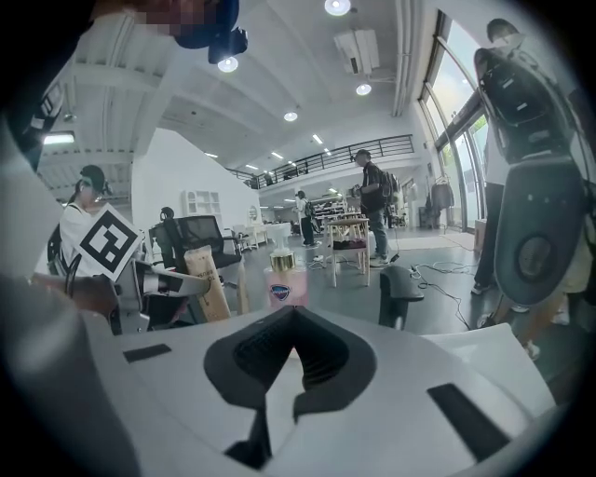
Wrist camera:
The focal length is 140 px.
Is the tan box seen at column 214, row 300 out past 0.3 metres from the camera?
No
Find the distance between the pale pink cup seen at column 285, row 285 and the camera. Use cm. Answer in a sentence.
The z-distance from the camera to the pale pink cup seen at column 285, row 285 is 20.5 centimetres.
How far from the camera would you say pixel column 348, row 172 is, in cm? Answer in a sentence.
The depth of pixel column 348, row 172 is 505.6 centimetres.
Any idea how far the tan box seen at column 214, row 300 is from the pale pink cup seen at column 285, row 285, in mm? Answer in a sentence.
The segment joining the tan box seen at column 214, row 300 and the pale pink cup seen at column 285, row 285 has a length of 128 millimetres.
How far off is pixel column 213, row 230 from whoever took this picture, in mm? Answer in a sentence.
Looking through the camera, pixel column 213, row 230 is about 1665 millimetres away.
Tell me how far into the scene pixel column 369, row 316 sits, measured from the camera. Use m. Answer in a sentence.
Relative to the camera, pixel column 369, row 316 sits at a depth of 0.887 metres.
